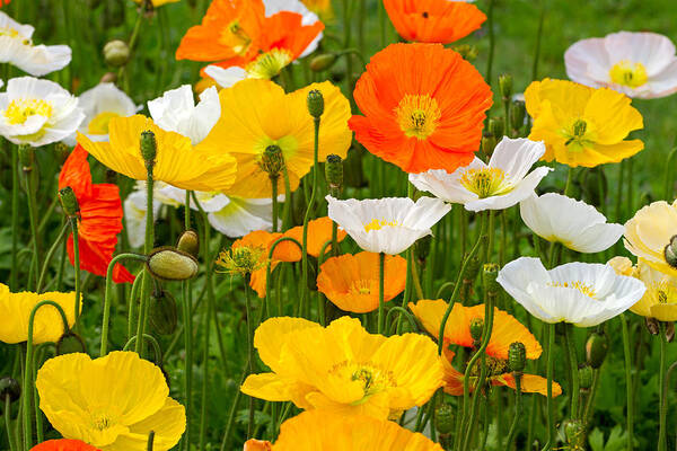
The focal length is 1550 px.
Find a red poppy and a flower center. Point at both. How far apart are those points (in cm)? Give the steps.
Red poppy: pixel (94, 218), depth ≈ 84.6 cm
Flower center: pixel (485, 182), depth ≈ 77.4 cm
Gap across the image ≈ 20.8 cm
Depth gap = 84.6 - 77.4 = 7.2 cm
Distance = sqrt(gap across the image^2 + depth gap^2) = sqrt(20.8^2 + 7.2^2) = 22.0 cm
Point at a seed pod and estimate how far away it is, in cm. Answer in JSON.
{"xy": [172, 264], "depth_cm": 69.4}
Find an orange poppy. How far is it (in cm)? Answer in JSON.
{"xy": [421, 107], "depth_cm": 80.1}
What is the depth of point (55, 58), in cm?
106.8
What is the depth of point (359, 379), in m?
0.645
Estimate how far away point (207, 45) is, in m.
1.018
